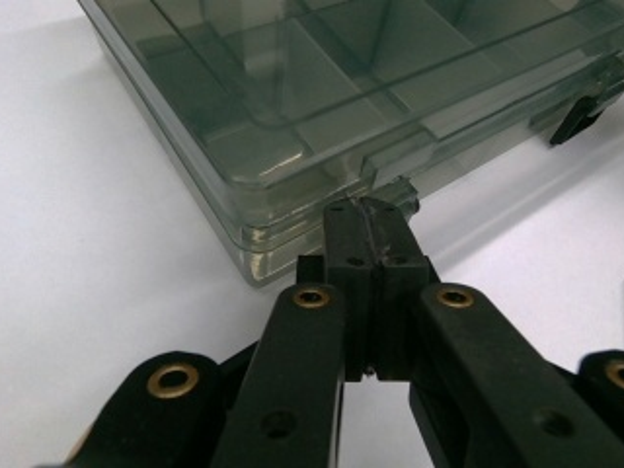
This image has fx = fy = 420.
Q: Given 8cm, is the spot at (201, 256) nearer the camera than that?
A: nope
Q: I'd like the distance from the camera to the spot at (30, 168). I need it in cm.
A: The camera is 14.8cm from the spot at (30, 168).
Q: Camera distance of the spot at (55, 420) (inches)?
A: I'd estimate 4.4in.
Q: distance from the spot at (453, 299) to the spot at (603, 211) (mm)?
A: Approximately 136mm.
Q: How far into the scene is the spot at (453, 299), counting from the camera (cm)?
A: 7.2cm, roughly.
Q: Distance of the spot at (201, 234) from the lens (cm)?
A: It's 14.2cm away.
